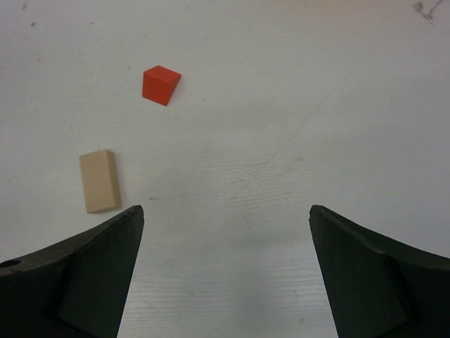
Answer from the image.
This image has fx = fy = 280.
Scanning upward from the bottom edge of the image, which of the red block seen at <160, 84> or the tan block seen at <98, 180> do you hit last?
The red block
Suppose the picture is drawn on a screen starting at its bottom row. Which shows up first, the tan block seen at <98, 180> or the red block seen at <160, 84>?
The tan block
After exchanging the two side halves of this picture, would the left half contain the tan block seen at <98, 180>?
No
